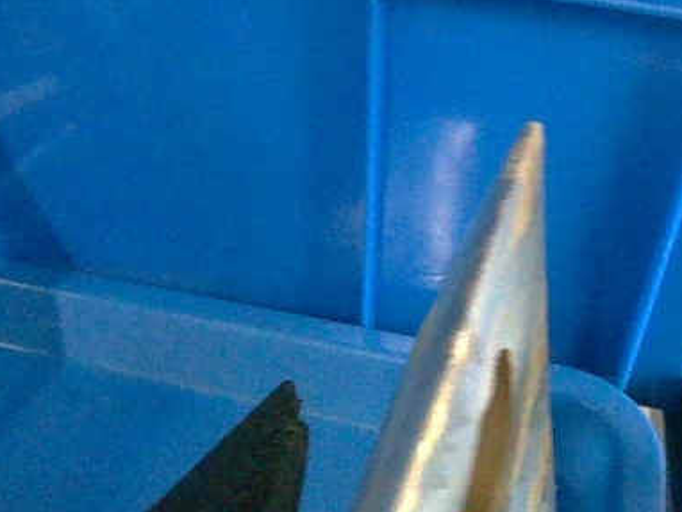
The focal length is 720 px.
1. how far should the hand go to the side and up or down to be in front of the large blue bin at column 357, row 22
I'd say 0.034 m left and 0.022 m up.
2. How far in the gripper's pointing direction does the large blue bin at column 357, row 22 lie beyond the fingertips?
0.134 m from the fingertips.
